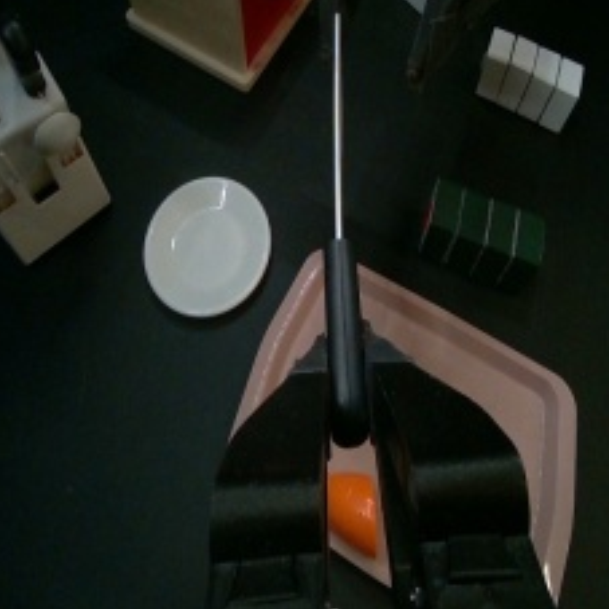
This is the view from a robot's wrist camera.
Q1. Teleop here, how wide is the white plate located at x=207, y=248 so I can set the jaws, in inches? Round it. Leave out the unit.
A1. 4

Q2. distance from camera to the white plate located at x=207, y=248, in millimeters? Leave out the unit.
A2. 334

